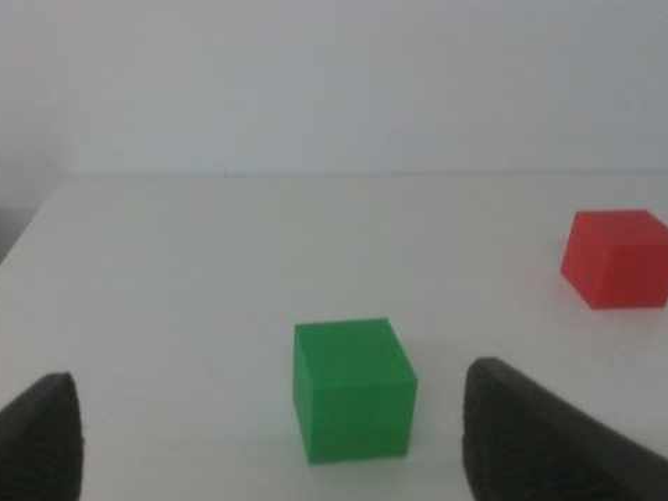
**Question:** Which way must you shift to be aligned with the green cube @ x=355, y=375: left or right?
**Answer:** right

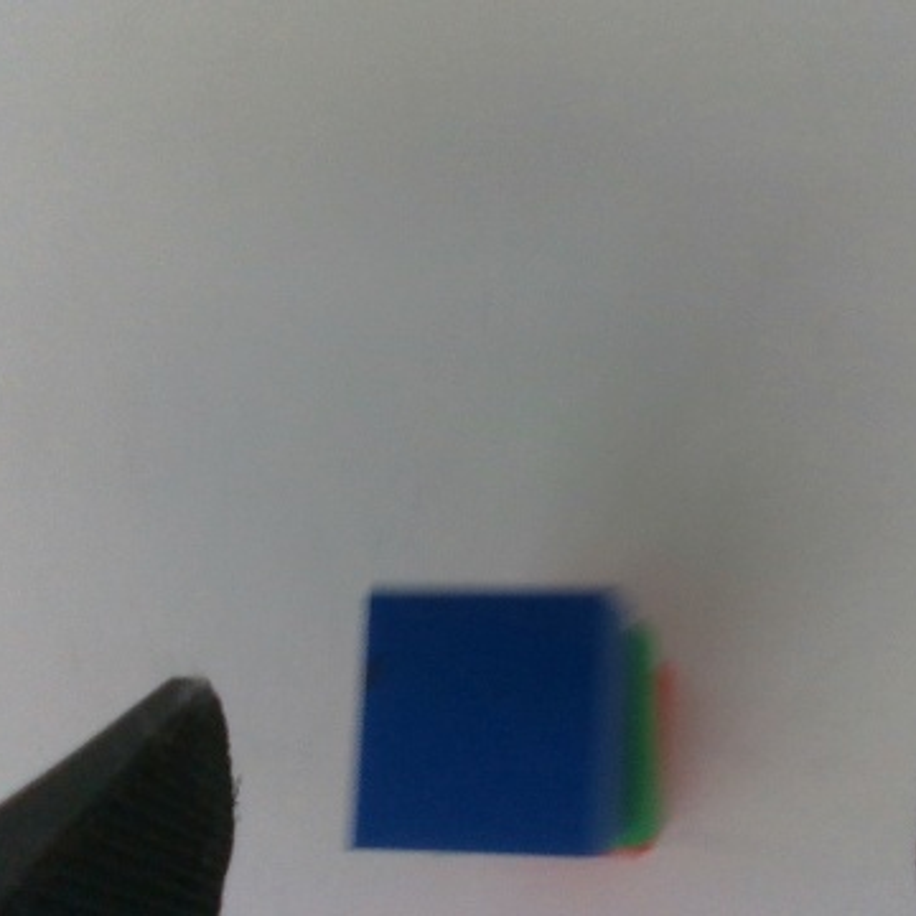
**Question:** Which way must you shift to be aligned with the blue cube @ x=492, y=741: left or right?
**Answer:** left

